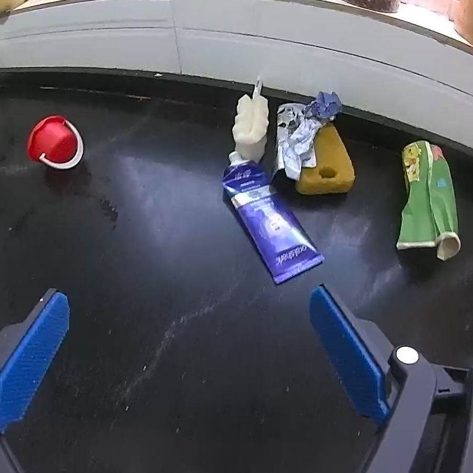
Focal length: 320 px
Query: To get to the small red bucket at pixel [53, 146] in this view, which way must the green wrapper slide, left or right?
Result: left
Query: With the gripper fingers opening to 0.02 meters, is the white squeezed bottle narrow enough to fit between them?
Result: nope
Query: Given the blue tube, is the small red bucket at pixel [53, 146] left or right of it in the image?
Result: left
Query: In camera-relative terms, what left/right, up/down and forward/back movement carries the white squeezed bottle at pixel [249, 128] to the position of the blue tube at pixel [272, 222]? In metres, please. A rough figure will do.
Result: right: 0.02 meters; down: 0.10 meters; back: 0.03 meters
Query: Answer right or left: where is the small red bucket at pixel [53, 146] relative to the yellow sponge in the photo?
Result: left
